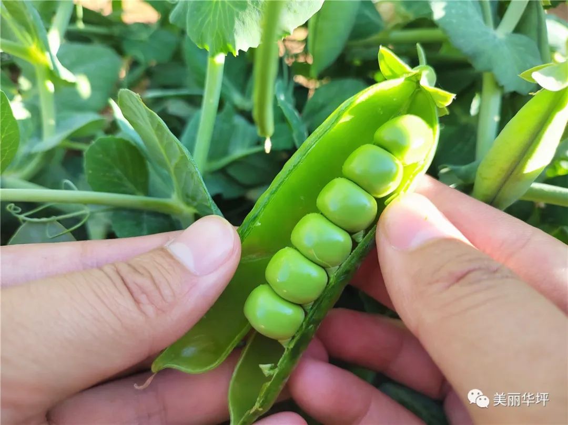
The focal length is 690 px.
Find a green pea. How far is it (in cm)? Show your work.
Location: (295, 276)
Opposite edges: (270, 260), (321, 292)
Span in the image = sqrt((321 - 270)^2 + (292 - 260)^2) = 60 px
Physical span ≈ 1.1 cm
Distance = focal length * physical span / span in the image = 690 * 1.1 / 60 = 12.7 cm
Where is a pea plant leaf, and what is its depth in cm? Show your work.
Location: (167, 155)
Opposite edges: (121, 90), (208, 214)
Span in the image = sqrt((208 - 121)^2 + (214 - 90)^2) = 151 px
Physical span ≈ 3.0 cm
Distance = focal length * physical span / span in the image = 690 * 3.0 / 151 = 13.7 cm
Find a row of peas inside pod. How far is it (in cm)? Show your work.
Location: (334, 227)
Opposite edges: (256, 329), (416, 116)
Span in the image = sqrt((416 - 256)^2 + (329 - 116)^2) = 266 px
Physical span ≈ 4.8 cm
Distance = focal length * physical span / span in the image = 690 * 4.8 / 266 = 12.5 cm
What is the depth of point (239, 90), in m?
0.185
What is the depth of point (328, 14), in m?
0.160
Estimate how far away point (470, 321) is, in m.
0.114
